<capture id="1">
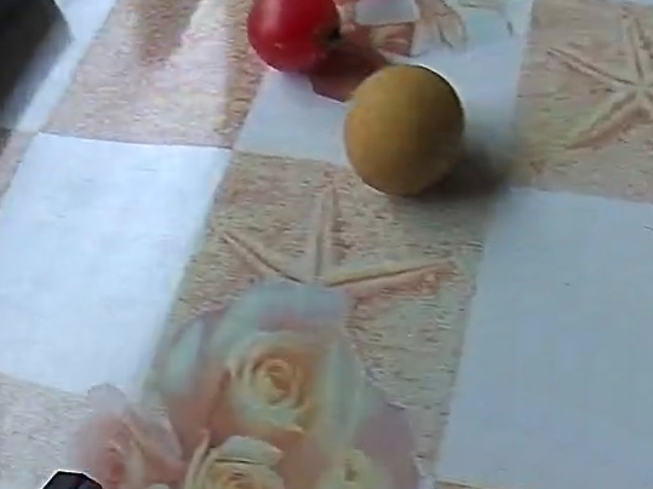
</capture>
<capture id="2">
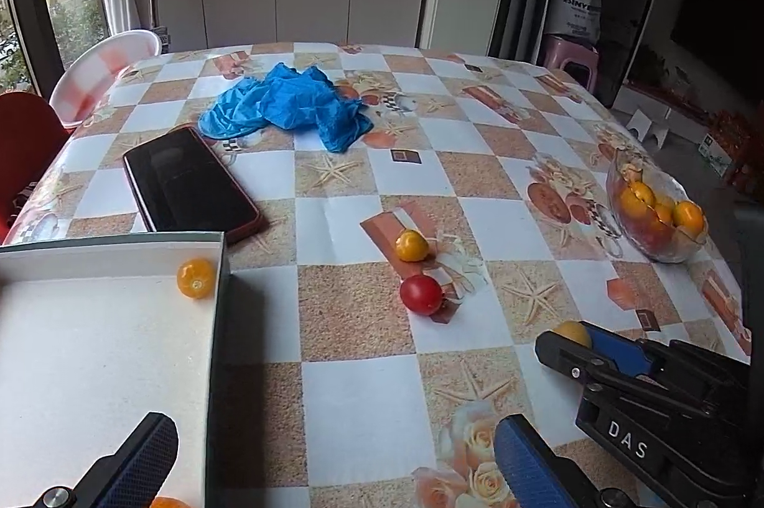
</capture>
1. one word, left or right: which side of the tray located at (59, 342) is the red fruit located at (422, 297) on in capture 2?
Right
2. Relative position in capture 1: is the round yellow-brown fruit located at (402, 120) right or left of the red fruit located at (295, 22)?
Right
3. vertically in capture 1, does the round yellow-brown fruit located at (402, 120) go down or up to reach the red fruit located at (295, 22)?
Up
